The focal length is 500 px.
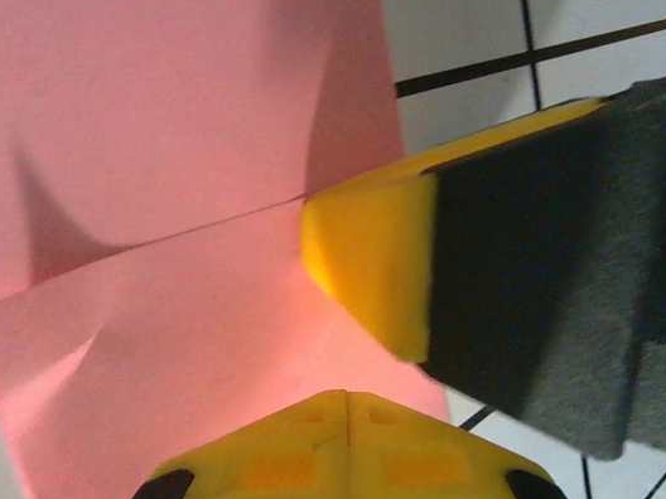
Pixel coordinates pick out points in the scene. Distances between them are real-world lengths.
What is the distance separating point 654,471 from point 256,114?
243 millimetres

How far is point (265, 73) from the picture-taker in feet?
0.338

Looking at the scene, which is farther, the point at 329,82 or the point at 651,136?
the point at 329,82

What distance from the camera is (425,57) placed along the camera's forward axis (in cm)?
12.7

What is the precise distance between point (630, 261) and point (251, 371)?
0.248 ft

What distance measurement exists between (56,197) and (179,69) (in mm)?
32

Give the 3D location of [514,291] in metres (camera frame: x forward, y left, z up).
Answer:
(0.076, -0.027, -0.006)

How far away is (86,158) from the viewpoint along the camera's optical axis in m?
0.086

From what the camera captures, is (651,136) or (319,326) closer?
(651,136)

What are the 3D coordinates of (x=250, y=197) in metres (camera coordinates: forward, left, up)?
(0.104, 0.017, 0.011)

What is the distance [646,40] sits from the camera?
0.617 feet

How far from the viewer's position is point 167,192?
0.311 feet

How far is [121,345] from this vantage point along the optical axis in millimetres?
93

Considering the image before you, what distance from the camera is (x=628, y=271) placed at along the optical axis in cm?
7.0

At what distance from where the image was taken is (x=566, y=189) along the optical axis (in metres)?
0.070

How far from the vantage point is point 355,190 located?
94 millimetres

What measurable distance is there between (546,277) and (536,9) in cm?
11.4

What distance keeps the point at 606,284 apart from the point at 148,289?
0.256 feet

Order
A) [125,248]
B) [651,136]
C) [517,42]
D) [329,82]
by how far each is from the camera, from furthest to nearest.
[517,42]
[329,82]
[125,248]
[651,136]

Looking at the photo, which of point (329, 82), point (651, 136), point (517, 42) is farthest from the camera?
point (517, 42)

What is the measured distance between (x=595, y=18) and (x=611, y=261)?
137mm

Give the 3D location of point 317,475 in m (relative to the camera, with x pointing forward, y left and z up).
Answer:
(0.064, 0.002, -0.029)

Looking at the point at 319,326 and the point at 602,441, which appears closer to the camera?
the point at 602,441
